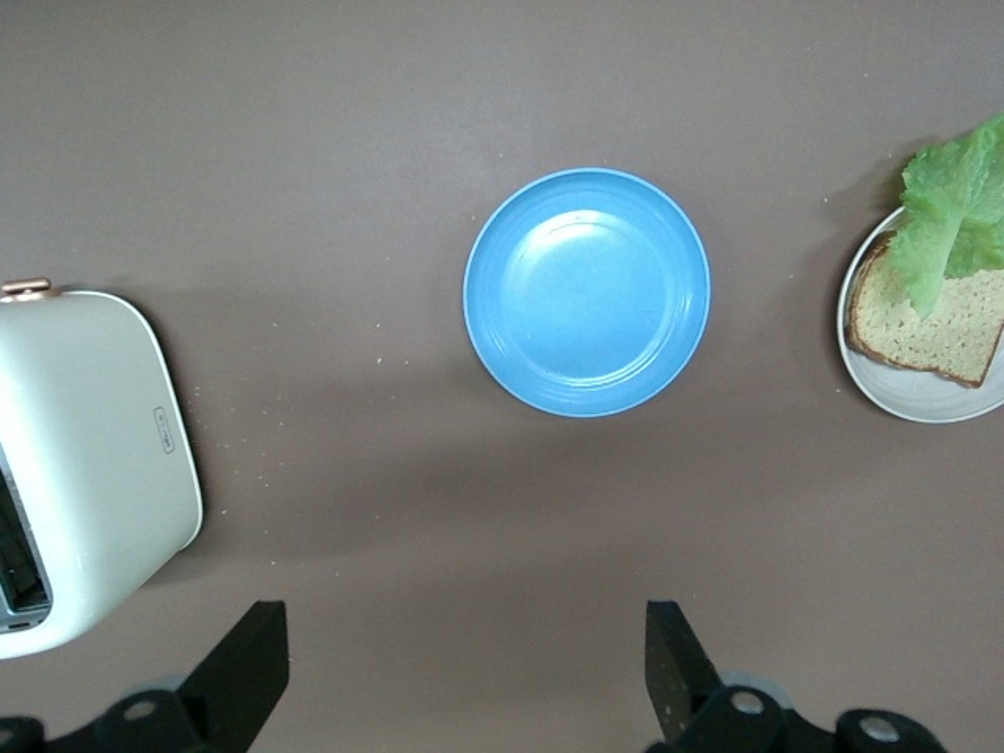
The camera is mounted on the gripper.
Input: If the items were listed from top to bottom as they appear in the image, would the white toaster come before the green lettuce leaf?
Output: no
Input: If the image were mirrored left-to-right, which side would the white toaster be on relative to the green lettuce leaf, left or right?
Output: right
Input: Of the two ends of the x-interval covering the green lettuce leaf and the white toaster, which, left or right, is set by the white toaster?
Output: left
